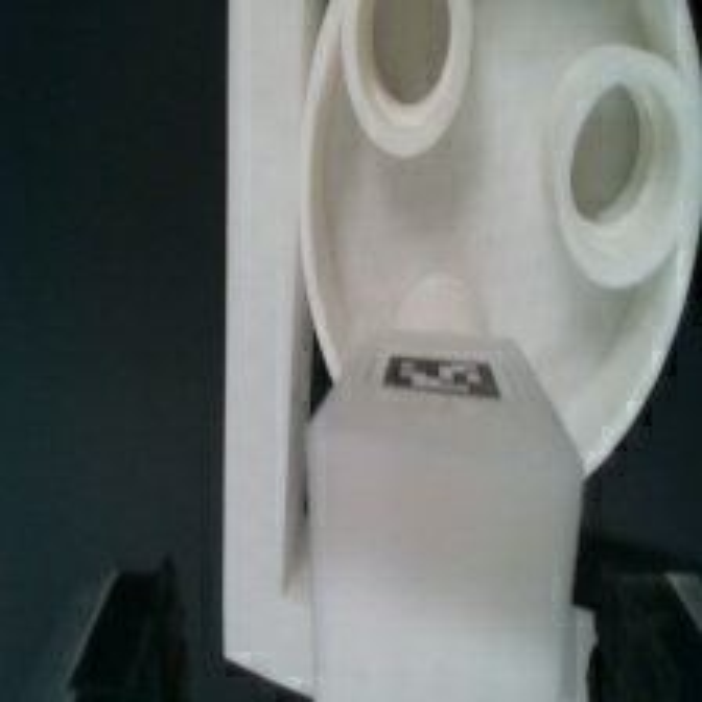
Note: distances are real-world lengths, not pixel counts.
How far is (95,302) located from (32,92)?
1.77 inches

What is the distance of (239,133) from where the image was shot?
13.4cm

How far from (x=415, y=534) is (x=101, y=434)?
168 millimetres

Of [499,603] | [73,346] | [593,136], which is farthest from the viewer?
[73,346]

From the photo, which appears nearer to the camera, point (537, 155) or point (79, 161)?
point (537, 155)

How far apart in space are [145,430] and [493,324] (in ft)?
0.430

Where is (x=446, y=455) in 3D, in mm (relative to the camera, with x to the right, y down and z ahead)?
(12, 8, 63)

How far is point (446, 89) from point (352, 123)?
3.3 centimetres

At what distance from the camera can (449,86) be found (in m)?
0.125

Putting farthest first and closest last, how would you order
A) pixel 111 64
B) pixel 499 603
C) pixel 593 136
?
pixel 111 64 > pixel 593 136 > pixel 499 603

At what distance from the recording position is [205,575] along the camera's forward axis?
200 millimetres

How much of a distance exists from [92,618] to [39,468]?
161 mm

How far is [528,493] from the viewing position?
0.063 meters

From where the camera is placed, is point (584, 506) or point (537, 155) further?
point (584, 506)

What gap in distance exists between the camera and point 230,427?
0.153 meters

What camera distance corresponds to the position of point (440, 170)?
5.84 inches

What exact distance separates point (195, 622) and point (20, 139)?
0.122m

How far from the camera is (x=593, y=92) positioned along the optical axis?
124mm

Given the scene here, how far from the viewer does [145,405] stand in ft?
0.620

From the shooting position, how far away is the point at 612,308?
0.147 meters

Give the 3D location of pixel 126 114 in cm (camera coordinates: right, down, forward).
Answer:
(-7.7, -4.4, 16.8)

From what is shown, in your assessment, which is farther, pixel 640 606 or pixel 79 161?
pixel 79 161

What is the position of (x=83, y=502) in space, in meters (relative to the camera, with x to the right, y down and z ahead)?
(-0.111, 0.036, 0.202)
